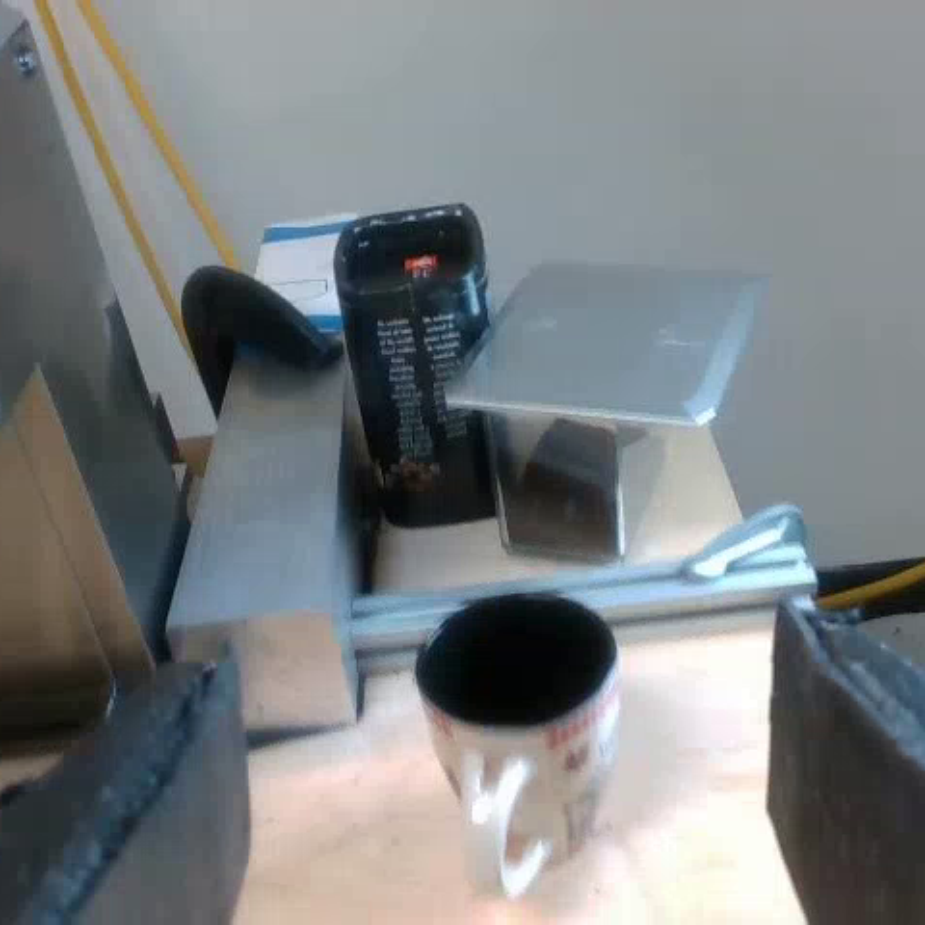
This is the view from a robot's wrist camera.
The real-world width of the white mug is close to three inches.
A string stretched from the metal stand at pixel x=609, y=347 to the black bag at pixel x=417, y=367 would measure four inches.
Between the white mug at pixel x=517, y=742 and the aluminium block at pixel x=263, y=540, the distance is eight inches.
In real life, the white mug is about five inches long.
